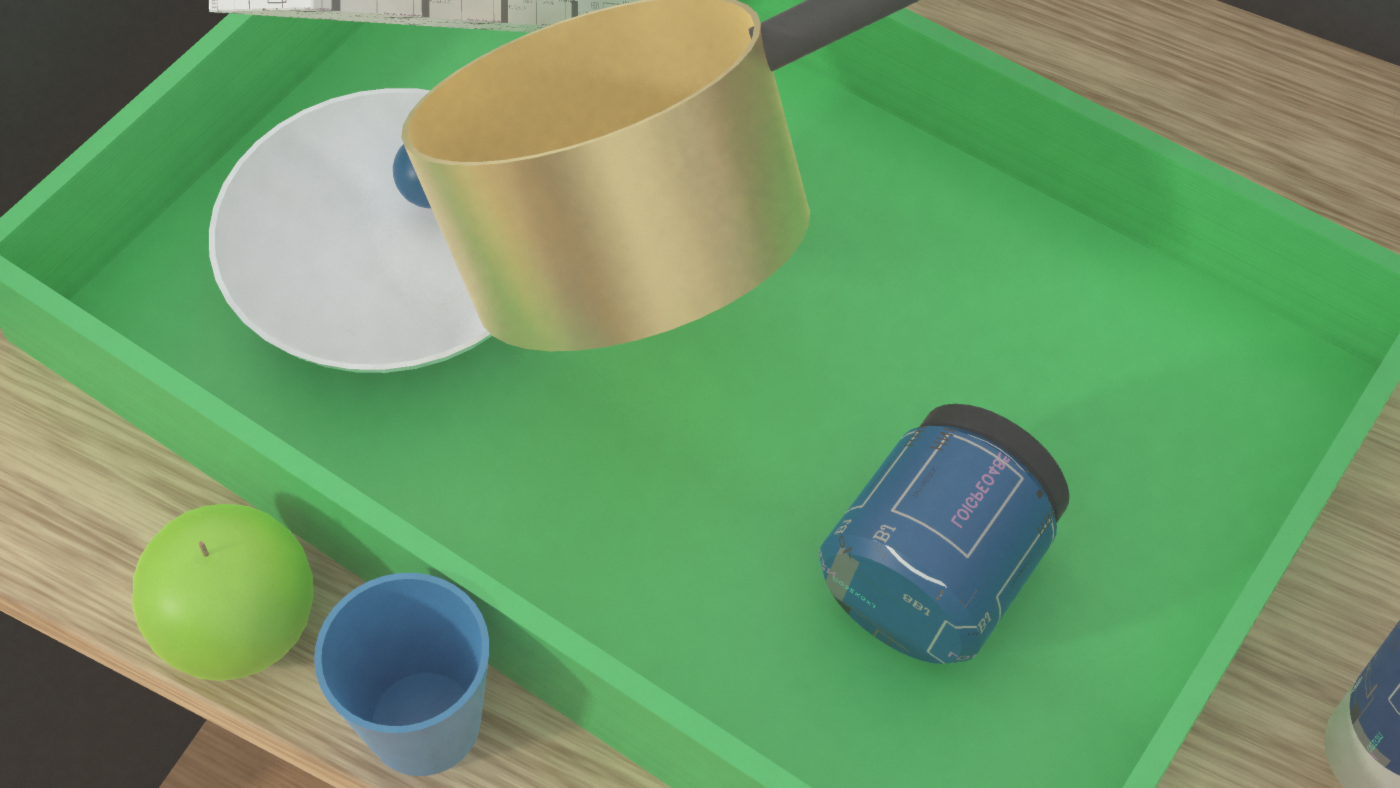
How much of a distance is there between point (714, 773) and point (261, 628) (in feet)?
0.689

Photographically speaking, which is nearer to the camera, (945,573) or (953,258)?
(945,573)

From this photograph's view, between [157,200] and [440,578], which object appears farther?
[157,200]

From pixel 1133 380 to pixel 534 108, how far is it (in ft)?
1.090

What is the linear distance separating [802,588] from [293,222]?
33.6 centimetres

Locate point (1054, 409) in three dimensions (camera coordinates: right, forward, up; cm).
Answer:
(17.9, 96.8, -0.8)

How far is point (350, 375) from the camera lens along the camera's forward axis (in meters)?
0.977

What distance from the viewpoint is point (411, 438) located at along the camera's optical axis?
3.142ft

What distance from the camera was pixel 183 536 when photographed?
2.790 feet

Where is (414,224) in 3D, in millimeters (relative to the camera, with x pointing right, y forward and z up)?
(-152, 1023, 90)

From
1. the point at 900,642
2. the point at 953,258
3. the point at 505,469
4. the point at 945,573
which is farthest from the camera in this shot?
the point at 953,258

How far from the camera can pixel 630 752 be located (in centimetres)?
86.3

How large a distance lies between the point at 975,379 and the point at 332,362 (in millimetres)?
322

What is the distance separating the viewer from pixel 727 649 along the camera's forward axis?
0.897 m

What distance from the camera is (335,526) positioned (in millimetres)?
883

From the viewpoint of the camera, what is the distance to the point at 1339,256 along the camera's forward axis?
940 millimetres

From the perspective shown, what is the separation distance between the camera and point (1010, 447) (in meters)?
0.863
